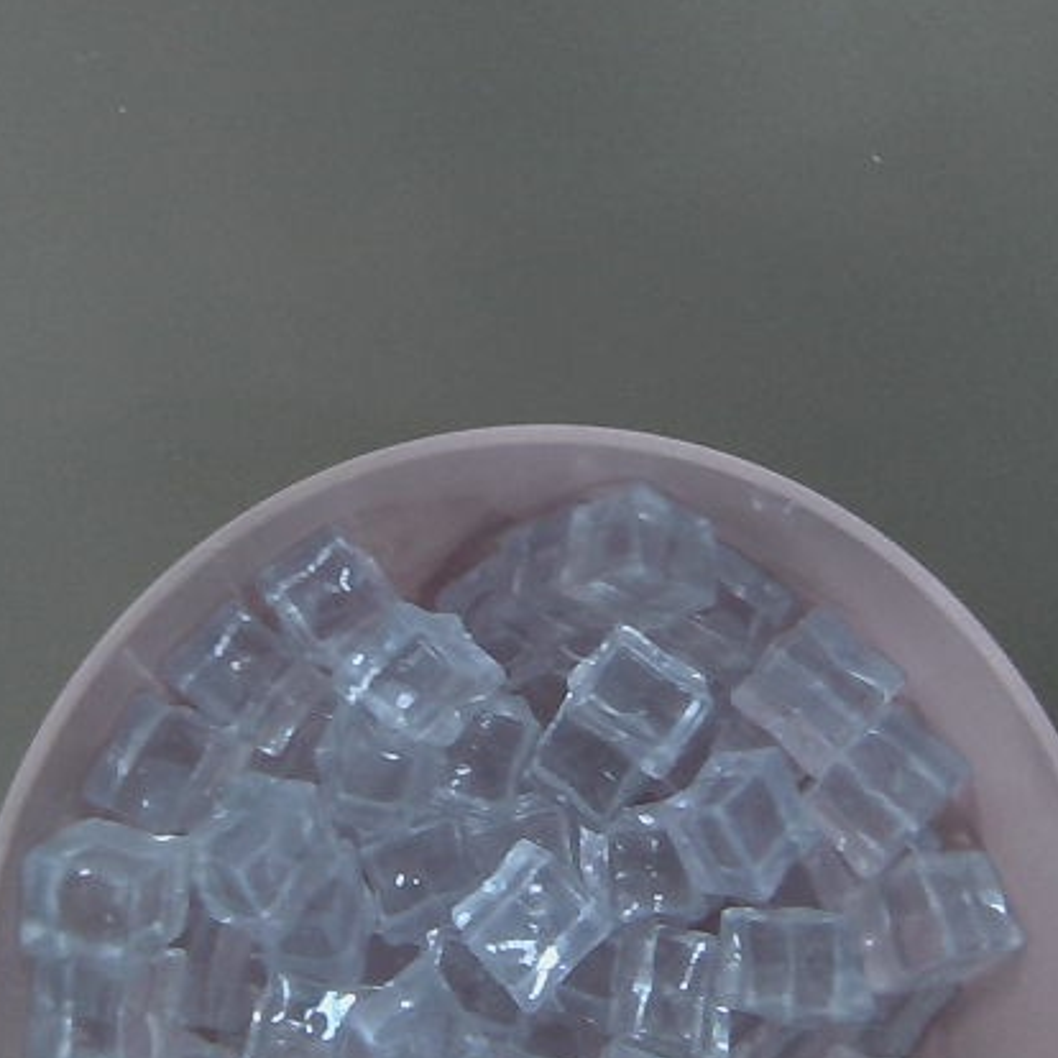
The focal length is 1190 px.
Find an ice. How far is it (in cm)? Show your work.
Location: (106, 888)
Opposite edges: (21, 888), (185, 888)
Size in the image = 185 - 21 = 164 px
True size ~ 3.1 cm
Depth = focal length * true size / size in the image = 1190 * 3.1 / 164 = 22.5 cm
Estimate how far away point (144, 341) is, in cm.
32.1
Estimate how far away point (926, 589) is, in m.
0.217
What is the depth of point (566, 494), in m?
0.245
